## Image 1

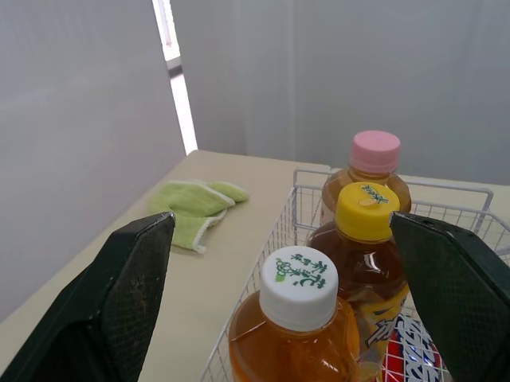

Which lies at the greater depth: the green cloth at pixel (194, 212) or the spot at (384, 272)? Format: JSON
{"answer": "green cloth at pixel (194, 212)"}
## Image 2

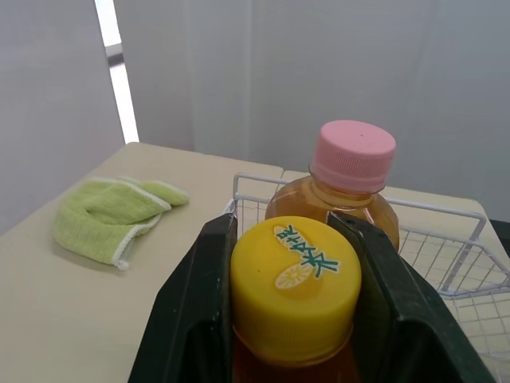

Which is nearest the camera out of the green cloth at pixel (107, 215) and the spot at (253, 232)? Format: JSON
{"answer": "spot at (253, 232)"}
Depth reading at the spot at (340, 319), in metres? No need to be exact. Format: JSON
{"answer_m": 0.06}
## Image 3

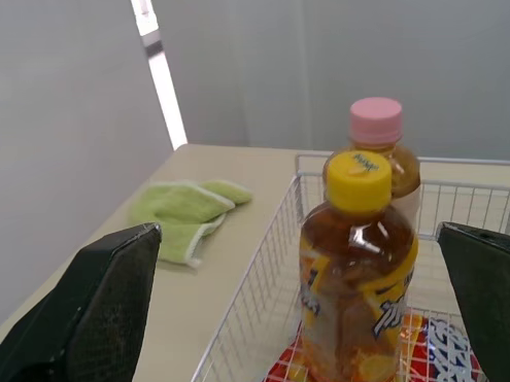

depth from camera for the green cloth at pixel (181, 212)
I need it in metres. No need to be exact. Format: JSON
{"answer_m": 0.61}
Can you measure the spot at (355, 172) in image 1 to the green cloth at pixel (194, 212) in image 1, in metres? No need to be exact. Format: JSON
{"answer_m": 0.42}
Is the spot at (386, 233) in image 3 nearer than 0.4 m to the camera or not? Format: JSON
{"answer": true}
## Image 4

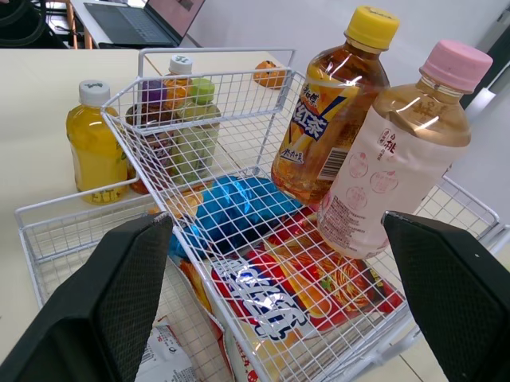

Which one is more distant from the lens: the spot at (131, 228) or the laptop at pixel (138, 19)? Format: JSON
{"answer": "laptop at pixel (138, 19)"}
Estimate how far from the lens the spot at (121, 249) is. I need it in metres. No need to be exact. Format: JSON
{"answer_m": 0.07}
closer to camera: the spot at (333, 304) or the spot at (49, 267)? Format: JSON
{"answer": "spot at (333, 304)"}
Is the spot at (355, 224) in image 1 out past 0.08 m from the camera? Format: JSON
{"answer": true}
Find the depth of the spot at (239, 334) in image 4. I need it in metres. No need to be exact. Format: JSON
{"answer_m": 0.16}
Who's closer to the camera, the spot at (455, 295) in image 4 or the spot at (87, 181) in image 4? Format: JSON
{"answer": "spot at (455, 295) in image 4"}
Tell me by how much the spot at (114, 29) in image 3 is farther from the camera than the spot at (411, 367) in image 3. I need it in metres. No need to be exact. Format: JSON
{"answer_m": 0.58}
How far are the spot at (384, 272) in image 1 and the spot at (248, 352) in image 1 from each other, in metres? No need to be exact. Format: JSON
{"answer_m": 0.08}
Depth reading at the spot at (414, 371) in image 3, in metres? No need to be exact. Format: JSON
{"answer_m": 0.28}
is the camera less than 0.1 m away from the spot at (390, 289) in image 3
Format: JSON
{"answer": false}
